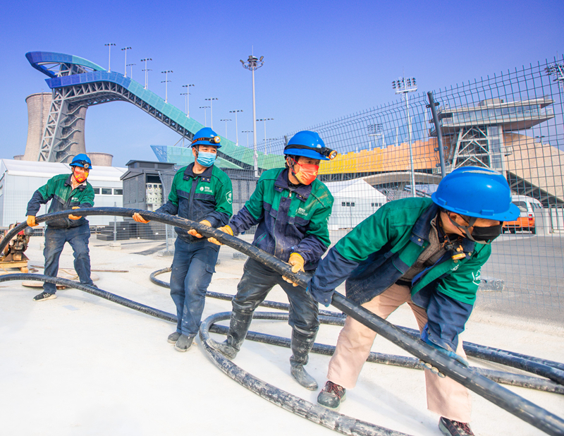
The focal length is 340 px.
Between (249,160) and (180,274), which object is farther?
(249,160)

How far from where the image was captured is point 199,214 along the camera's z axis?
320 centimetres

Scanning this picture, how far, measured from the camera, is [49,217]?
3971 millimetres

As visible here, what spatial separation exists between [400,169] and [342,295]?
3990 mm

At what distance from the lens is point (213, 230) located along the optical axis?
2.63m

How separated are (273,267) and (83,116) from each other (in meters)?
43.8

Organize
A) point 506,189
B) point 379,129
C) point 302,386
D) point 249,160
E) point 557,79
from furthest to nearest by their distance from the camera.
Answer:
point 249,160
point 379,129
point 557,79
point 302,386
point 506,189

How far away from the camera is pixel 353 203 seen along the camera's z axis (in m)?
7.55

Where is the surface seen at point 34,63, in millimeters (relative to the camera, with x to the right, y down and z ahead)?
(-25786, -16029, 35219)

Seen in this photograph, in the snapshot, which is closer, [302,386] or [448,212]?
[448,212]

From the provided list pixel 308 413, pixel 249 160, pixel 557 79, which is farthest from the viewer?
pixel 249 160

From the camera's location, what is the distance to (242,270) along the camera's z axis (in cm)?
754

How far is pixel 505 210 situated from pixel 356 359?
49.7 inches

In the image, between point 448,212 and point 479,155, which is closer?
point 448,212

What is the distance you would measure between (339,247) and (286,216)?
0.70 meters

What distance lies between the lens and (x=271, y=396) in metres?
2.18

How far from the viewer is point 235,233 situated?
272 centimetres

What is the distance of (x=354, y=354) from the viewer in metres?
2.18

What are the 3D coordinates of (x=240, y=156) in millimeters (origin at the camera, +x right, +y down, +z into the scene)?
(-1082, -1619, 8883)

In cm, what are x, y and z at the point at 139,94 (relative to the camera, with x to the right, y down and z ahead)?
(-1487, -1288, 3544)

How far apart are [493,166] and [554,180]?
0.68 meters

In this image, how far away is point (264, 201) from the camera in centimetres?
262

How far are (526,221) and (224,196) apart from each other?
14.1 metres
